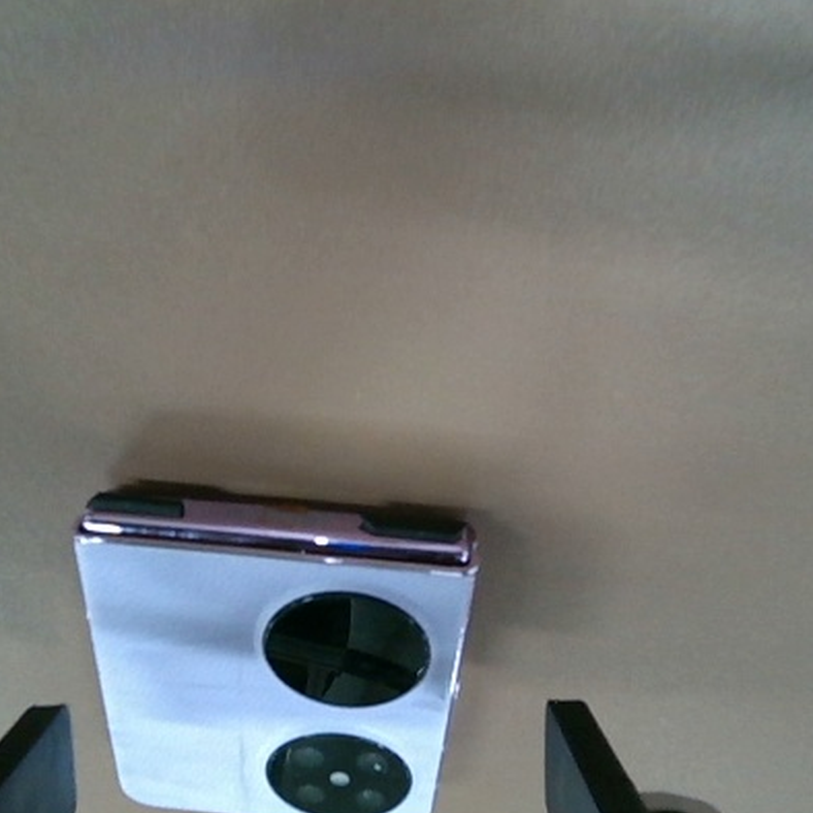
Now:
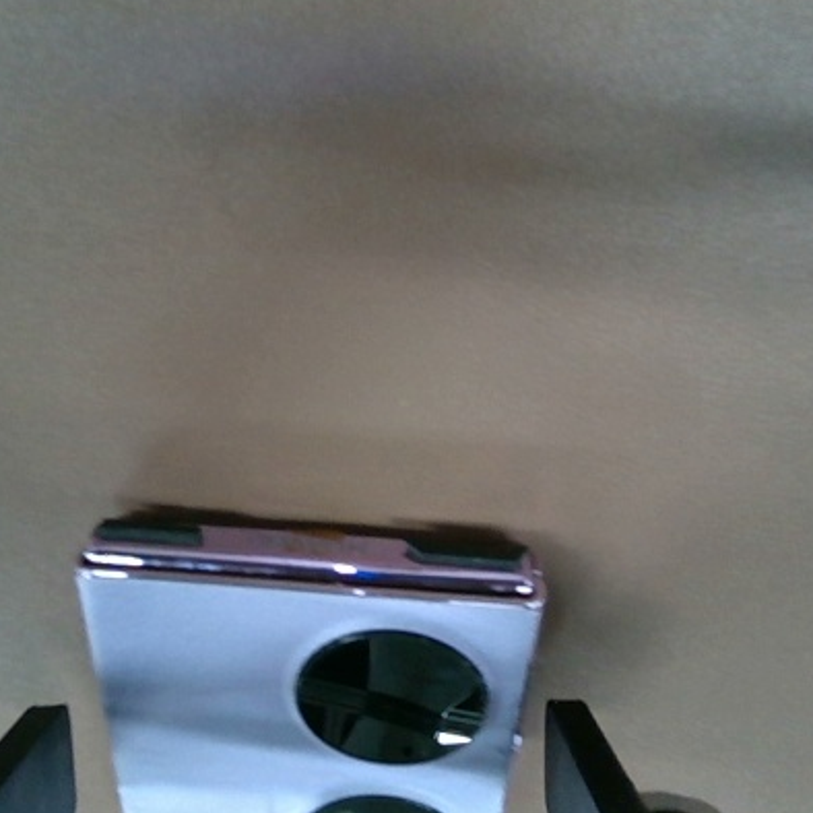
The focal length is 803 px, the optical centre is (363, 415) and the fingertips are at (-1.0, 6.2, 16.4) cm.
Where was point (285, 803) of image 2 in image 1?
[255, 740]
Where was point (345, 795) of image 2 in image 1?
[306, 733]
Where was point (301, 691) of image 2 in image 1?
[268, 643]
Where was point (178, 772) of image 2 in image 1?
[161, 713]
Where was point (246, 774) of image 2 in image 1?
[220, 715]
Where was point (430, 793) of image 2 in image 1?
[380, 732]
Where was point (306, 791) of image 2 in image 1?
[273, 730]
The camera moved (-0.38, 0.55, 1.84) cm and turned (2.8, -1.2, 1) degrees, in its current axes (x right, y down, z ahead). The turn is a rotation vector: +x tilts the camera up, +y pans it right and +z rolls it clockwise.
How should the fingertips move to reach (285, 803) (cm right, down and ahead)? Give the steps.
Same point in image 1: (255, 740)
Lens distortion: small
Without the rotation = (255, 740) rotated by (-2.8, 1.2, -1) degrees = (276, 787)
Shift in y = 787 - 803 = -16 px
Pixels from centre = 787 - 415 = 372 px
Depth = (focal length * move down - pixels from centre * move ahead) / shift = (803 * 0.55 - 372 * 1.84) / (-16) = (441.65 - 684.48) / (-16) = -242.83 / (-16) = 15.2 cm
Right of the camera = (x - centre x) * depth / focal length = (285 - 363) * 15.2 / 803 = -1.5 cm
Down from the camera = (y - centre y) * depth / focal length = (803 - 415) * 15.2 / 803 = 7.3 cm
Offset = (right, down, depth) - fingertips = (-1.5, 7.3, 15.2) - (-1.0, 6.2, 16.4) = (-0.5, 1.1, -1.2) cm
Is that point where the fingertips would close? maybe
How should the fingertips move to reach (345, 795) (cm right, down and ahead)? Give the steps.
Same point in image 1: (306, 733)
Lens distortion: small
Without the rotation = (306, 733) rotated by (-2.8, 1.2, -1) degrees = (328, 780)
Shift in x = 328 - 345 = -17 px
Pixels from centre = 328 - 363 = -35 px
Depth = (focal length * move right - pixels from centre * move ahead) / shift = (803 * (-0.38) - (-35) * 1.84) / (-17) = (-305.14 - (-64.4)) / (-17) = -240.74 / (-17) = 14.2 cm
Right of the camera = (x - centre x) * depth / focal length = (345 - 363) * 14.2 / 803 = -0.3 cm
Down from the camera = (y - centre y) * depth / focal length = (795 - 415) * 14.2 / 803 = 6.7 cm
Offset = (right, down, depth) - fingertips = (-0.3, 6.7, 14.2) - (-1.0, 6.2, 16.4) = (0.7, 0.5, -2.2) cm
Is that point where the fingertips would close? yes
